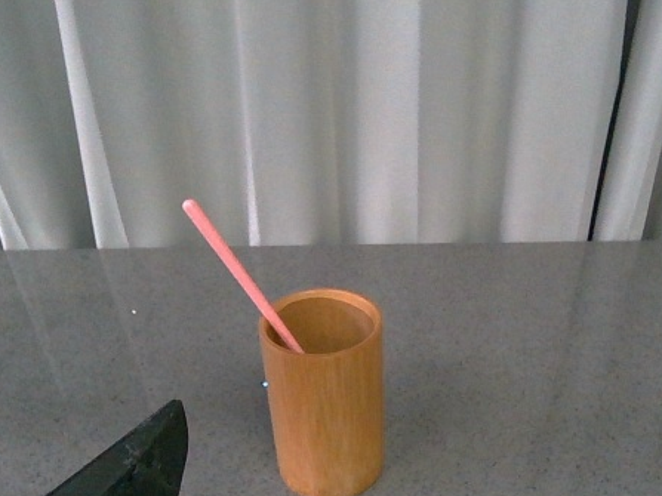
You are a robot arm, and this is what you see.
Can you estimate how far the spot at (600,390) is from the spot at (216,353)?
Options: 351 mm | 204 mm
351 mm
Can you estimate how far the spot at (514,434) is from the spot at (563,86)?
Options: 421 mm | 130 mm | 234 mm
421 mm
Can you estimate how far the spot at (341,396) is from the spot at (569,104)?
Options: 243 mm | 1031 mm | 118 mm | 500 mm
500 mm
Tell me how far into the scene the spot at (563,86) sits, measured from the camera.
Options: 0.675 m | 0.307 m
0.675 m
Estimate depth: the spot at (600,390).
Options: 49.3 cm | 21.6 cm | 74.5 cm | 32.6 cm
49.3 cm
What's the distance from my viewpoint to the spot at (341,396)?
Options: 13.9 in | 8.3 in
13.9 in
